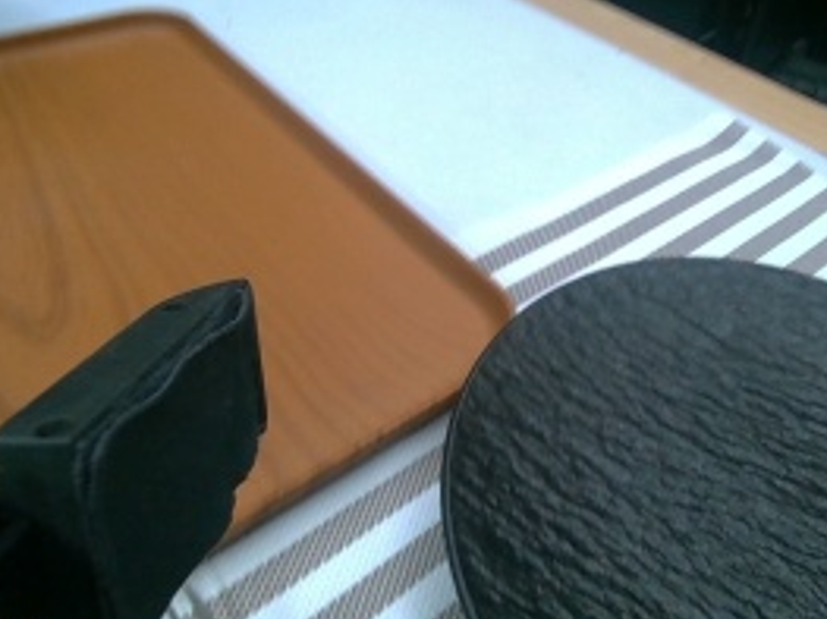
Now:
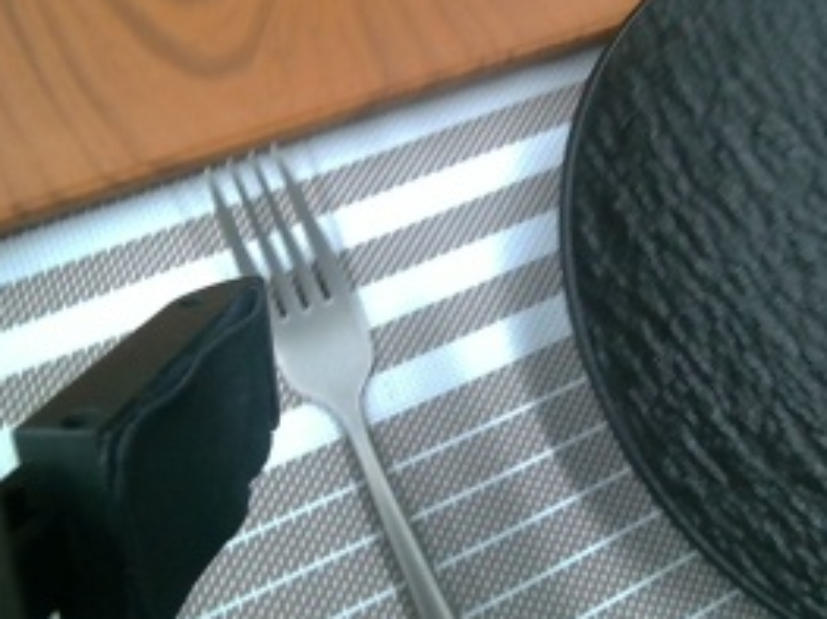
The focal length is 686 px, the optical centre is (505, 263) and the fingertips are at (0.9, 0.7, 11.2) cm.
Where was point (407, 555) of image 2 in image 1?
out of view
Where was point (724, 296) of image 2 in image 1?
[622, 588]
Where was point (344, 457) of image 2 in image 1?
out of view
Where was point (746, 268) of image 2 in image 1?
[632, 555]
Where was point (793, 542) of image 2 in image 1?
out of view
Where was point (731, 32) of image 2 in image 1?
[553, 367]
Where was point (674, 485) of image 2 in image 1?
out of view
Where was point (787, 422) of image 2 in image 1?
out of view
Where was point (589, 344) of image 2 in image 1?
out of view
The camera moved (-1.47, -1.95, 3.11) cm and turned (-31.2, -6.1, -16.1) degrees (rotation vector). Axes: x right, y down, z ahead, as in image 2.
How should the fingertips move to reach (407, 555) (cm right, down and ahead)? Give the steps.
In image 1: out of view, so can't triangulate
Depth by eye ≈ 16.2 cm
Right of the camera = (x - centre x) * depth / focal length = (407 - 505) * 16.2 / 686 = -2.3 cm
Down from the camera = (y - centre y) * depth / focal length = (555 - 263) * 16.2 / 686 = 6.9 cm
Offset = (right, down, depth) - fingertips = (-2.3, 6.9, 16.2) - (0.9, 0.7, 11.2) = (-3.2, 6.2, 5.0) cm
Would closing now pinch that exact spot? no
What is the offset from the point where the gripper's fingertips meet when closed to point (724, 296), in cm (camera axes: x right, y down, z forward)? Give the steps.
In image 1: (622, 588)
Lens distortion: small
With the camera's turn undone = (622, 588) rotated by (31.2, 6.1, 16.1) degrees = (646, 226)
Disparity in x = 646 - 724 = -78 px
Pixels from centre = 646 - 505 = 141 px
Depth = (focal length * move right - pixels from centre * move ahead) / disparity = (686 * (-1.47) - 141 * 3.11) / (-78) = (-1008.42 - 438.51) / (-78) = -1446.93 / (-78) = 18.6 cm
Right of the camera = (x - centre x) * depth / focal length = (724 - 505) * 18.6 / 686 = 5.9 cm
Down from the camera = (y - centre y) * depth / focal length = (296 - 263) * 18.6 / 686 = 0.9 cm
Offset = (right, down, depth) - fingertips = (5.9, 0.9, 18.6) - (0.9, 0.7, 11.2) = (5.0, 0.2, 7.4) cm
Would closing now pinch that exact spot? no
